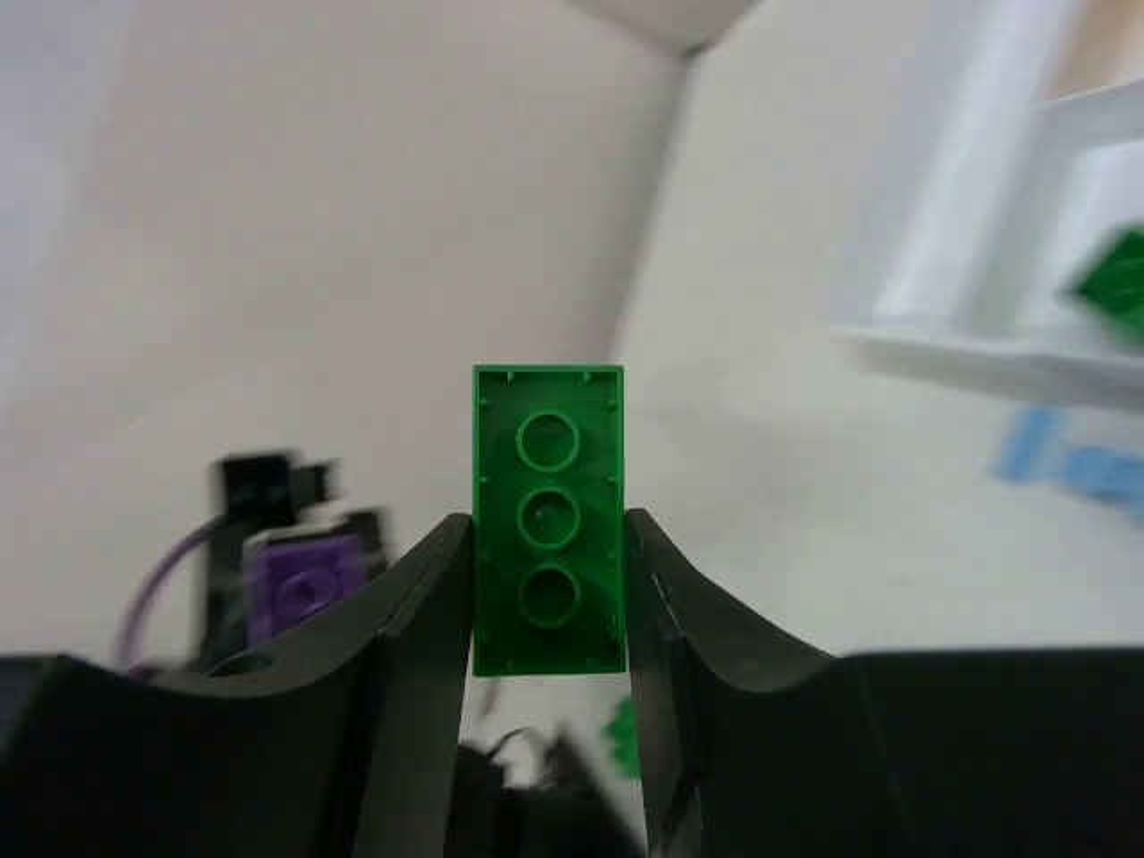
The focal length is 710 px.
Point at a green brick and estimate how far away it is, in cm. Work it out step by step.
Position in the image: (546, 420)
Endpoints: (549, 367), (549, 672)
Apparent size = 672 - 367 = 305 px
True size ≈ 6.1 cm
Depth = focal length × true size / apparent size = 710 × 6.1 / 305 = 14.2 cm
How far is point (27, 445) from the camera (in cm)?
64.0
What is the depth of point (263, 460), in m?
0.36
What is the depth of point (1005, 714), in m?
0.03
